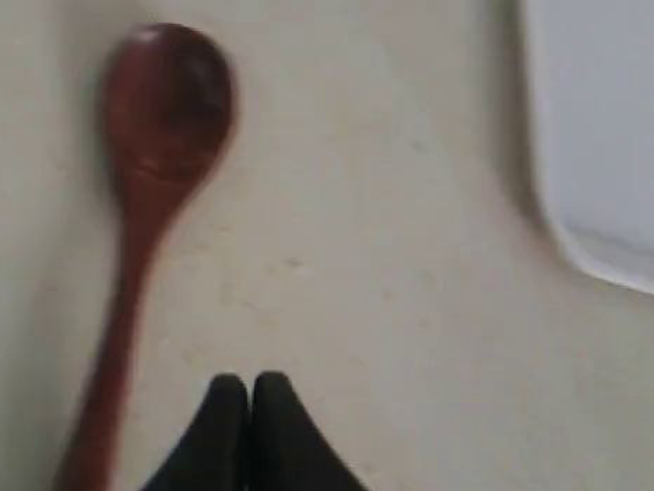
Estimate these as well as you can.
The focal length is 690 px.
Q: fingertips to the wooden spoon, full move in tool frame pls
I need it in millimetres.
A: left by 26, up by 40, forward by 116
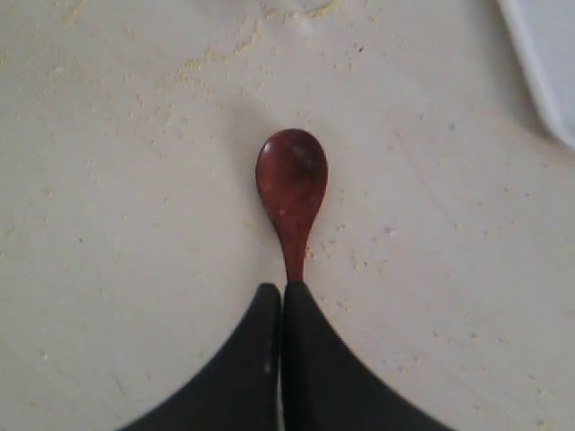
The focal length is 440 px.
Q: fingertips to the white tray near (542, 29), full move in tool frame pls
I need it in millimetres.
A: right by 177, up by 73, forward by 220
